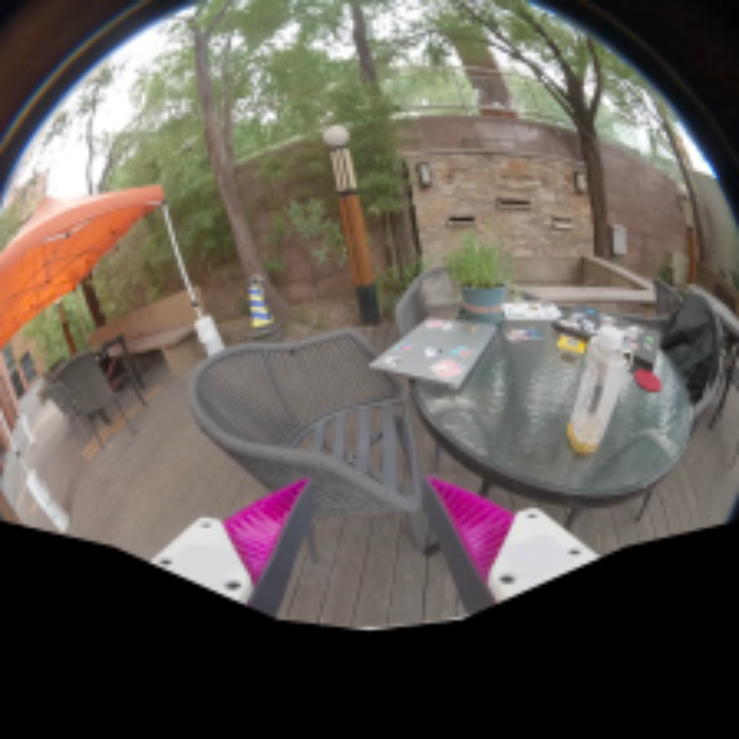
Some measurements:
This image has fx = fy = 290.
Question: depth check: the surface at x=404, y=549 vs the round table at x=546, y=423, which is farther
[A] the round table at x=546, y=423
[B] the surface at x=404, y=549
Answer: B

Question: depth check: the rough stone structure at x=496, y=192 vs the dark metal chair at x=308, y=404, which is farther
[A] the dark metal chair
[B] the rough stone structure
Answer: B

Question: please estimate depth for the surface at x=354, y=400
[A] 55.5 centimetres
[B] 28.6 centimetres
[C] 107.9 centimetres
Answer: C

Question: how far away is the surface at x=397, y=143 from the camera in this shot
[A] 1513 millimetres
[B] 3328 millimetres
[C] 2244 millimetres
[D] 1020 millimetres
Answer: C

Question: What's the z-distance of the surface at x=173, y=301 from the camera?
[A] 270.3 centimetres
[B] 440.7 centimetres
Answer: A

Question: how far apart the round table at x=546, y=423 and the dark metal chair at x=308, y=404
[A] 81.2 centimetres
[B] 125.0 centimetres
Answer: A

